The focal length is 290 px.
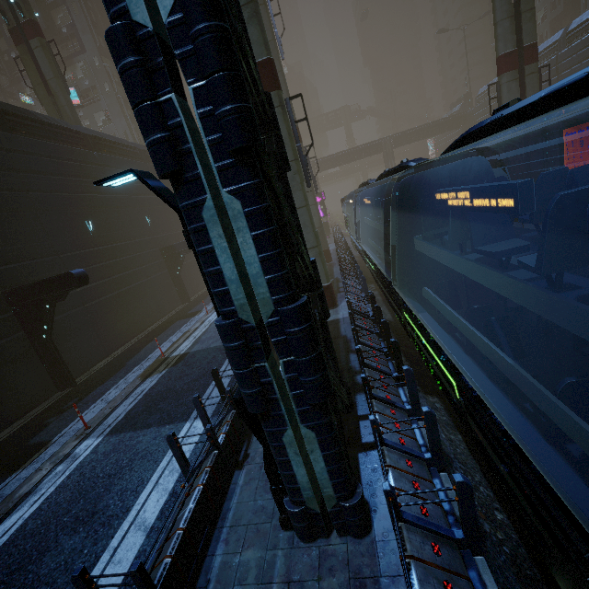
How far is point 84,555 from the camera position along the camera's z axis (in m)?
5.30

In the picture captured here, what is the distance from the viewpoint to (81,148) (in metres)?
19.0

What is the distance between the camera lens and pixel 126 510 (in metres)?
5.99

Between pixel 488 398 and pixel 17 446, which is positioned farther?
pixel 17 446

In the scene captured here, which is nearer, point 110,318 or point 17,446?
point 17,446

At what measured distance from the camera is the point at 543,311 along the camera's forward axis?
96.0 inches

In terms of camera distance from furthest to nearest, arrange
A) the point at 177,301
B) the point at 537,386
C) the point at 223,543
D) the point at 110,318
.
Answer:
1. the point at 177,301
2. the point at 110,318
3. the point at 223,543
4. the point at 537,386

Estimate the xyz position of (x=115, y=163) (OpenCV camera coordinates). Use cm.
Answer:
(-1277, -936, 2102)

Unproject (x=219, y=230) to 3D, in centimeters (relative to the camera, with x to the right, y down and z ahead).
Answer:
(-81, -69, 317)

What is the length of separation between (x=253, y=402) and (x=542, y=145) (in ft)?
76.7

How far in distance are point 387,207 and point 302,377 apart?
26.6ft

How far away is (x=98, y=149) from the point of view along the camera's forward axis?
66.5 feet

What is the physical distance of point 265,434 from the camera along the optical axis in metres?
4.05

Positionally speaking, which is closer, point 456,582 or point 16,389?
point 456,582

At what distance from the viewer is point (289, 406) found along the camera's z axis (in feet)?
13.2

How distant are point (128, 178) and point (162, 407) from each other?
322 inches

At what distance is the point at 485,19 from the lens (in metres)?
67.2

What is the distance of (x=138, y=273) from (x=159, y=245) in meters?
4.18

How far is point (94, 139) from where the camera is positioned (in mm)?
20156

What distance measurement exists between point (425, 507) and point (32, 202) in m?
19.6

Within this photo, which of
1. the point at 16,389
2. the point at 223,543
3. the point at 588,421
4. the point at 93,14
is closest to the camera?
the point at 588,421

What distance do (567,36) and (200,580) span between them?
4683 cm

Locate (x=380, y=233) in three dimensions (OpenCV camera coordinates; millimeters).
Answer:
(4408, -3135, 15086)
